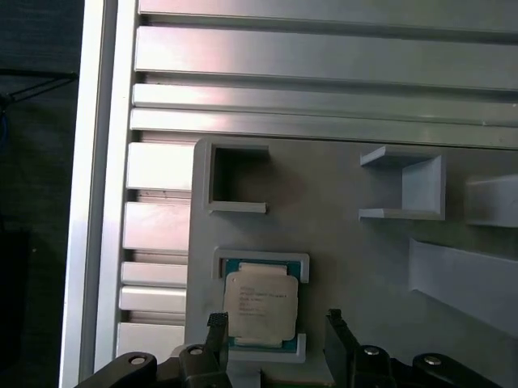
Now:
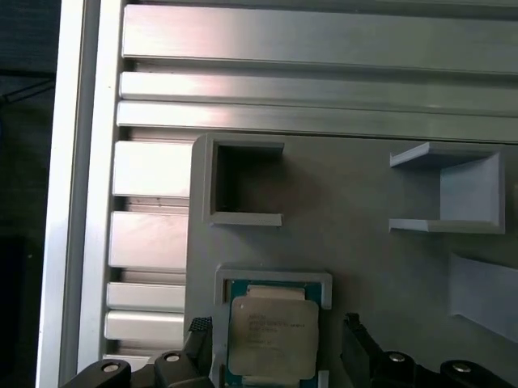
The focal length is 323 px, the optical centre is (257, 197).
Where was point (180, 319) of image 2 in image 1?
[183, 293]
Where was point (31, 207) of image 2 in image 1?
[35, 203]
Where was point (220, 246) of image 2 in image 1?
[217, 231]
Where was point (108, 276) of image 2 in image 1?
[122, 256]
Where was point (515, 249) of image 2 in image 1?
[464, 235]
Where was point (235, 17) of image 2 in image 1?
[233, 37]
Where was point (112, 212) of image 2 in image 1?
[126, 203]
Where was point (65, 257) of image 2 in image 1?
[86, 240]
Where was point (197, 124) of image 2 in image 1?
[198, 129]
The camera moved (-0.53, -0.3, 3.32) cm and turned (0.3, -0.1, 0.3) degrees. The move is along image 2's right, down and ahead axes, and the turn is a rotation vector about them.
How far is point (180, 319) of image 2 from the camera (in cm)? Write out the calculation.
In image 1: (183, 293)
Lens distortion: small
Without the rotation = (183, 293) rotated by (-0.3, 0.1, -0.3) degrees = (184, 295)
Shift in y = 295 - 319 = -24 px
Pixels from centre = 295 - 197 = 98 px
Depth = (focal length * move down - pixels from centre * move ahead) / shift = (323 * (-0.3) - 98 * 3.32) / (-24) = (-96.9 - 325.36) / (-24) = -422.26 / (-24) = 17.6 cm
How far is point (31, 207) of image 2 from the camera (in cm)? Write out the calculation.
In image 1: (35, 203)
Lens distortion: small
Without the rotation = (35, 203) rotated by (-0.3, 0.1, -0.3) degrees = (36, 206)
Shift in x = 36 - 31 = 5 px, too small to triangulate
Depth ≈ 105.1 cm
